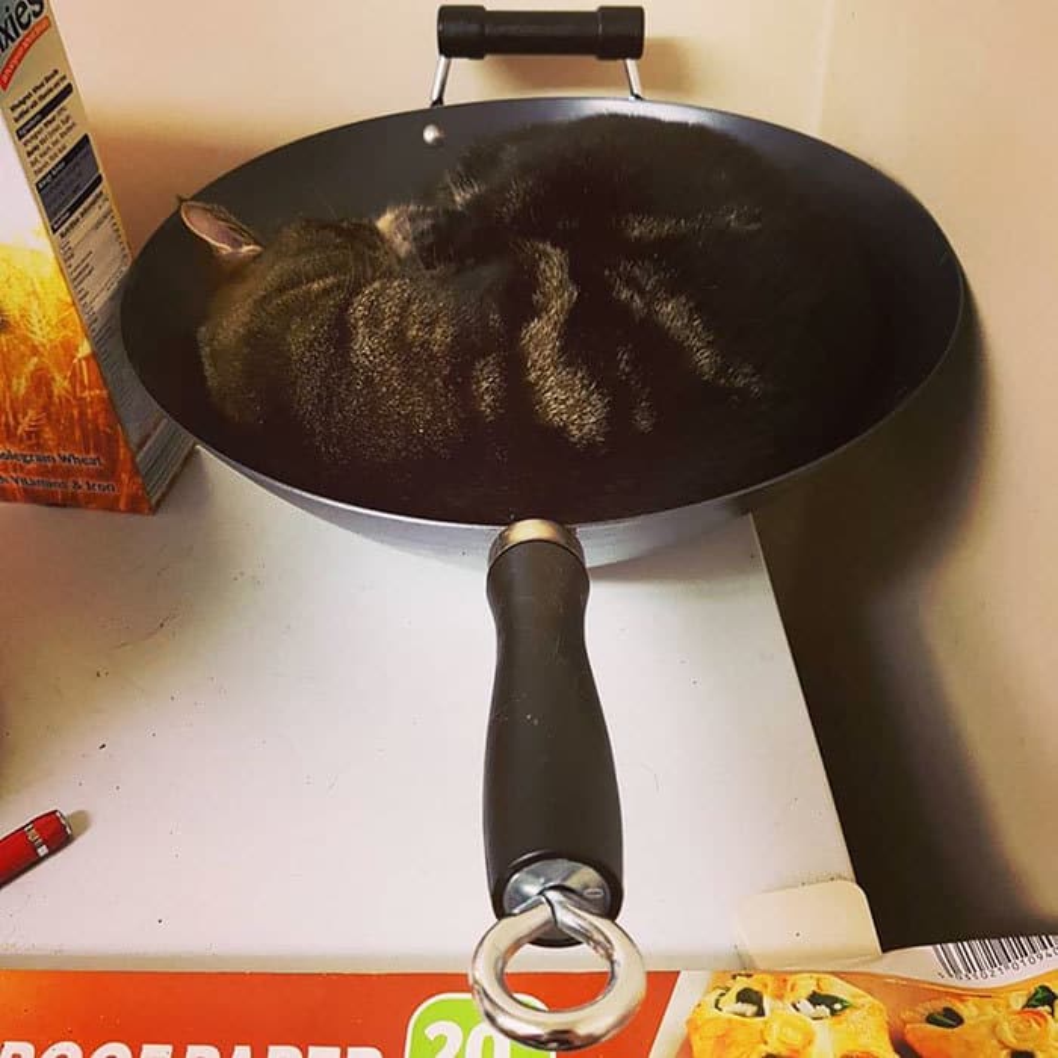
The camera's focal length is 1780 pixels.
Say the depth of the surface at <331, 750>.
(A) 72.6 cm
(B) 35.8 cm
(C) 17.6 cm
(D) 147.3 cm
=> A
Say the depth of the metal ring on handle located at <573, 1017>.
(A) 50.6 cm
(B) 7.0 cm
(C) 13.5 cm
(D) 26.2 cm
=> A
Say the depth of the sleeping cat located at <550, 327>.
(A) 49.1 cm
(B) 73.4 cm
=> B
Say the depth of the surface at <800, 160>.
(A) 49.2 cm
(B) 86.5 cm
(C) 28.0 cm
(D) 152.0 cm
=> B
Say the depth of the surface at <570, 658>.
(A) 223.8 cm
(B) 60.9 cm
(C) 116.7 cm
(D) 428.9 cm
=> B
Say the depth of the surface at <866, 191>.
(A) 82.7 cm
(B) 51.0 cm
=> A
